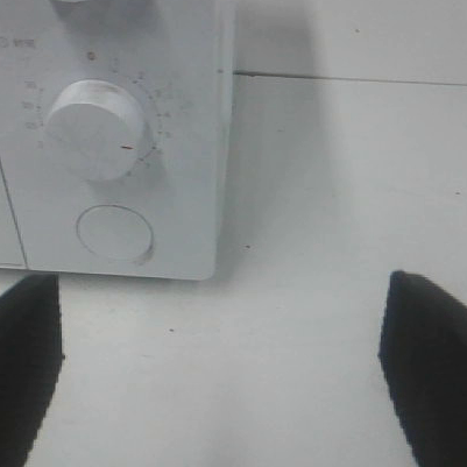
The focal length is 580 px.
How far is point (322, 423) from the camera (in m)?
0.250
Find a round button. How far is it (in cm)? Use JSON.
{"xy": [115, 234], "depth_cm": 27.2}
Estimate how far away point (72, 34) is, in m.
0.213
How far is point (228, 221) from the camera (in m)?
0.349
